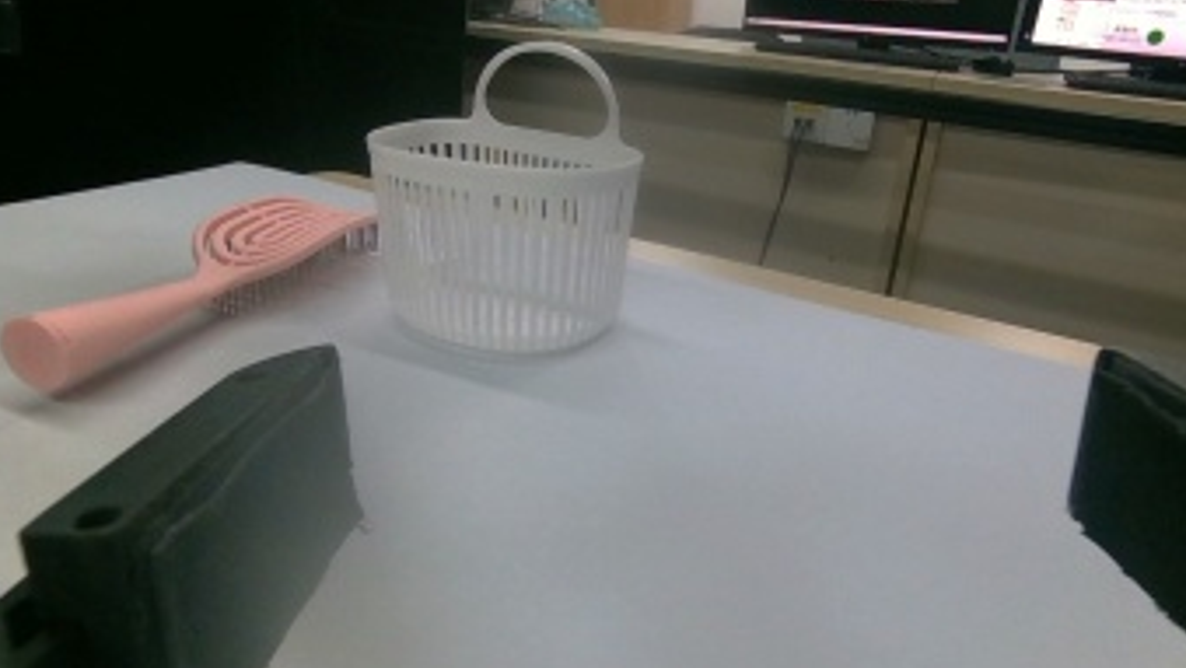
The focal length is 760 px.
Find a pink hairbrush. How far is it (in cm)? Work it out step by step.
Position in the image: (278, 232)
Edges: (8, 363), (339, 211)
Size in the image = sqrt((339 - 8)**2 + (363 - 211)**2) = 364 px
True size ~ 18.7 cm
Depth = focal length * true size / size in the image = 760 * 18.7 / 364 = 39.0 cm
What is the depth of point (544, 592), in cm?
23.2
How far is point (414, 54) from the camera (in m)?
1.31
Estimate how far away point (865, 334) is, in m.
0.43
